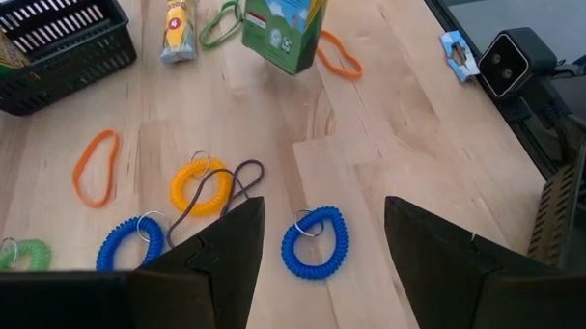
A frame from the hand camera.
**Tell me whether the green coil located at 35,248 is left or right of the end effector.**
left

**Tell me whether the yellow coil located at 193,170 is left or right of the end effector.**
left

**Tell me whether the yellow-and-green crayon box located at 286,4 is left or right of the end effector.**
left

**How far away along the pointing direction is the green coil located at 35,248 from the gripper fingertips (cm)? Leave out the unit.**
11.0

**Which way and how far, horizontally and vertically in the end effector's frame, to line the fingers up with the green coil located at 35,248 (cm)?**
left 22.0; down 9.7

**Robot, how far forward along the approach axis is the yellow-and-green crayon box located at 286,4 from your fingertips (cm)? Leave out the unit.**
18.8

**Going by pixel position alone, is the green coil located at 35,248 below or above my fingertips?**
below

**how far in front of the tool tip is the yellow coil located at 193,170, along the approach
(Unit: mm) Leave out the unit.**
155

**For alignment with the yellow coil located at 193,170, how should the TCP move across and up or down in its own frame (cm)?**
left 10.2; down 4.8

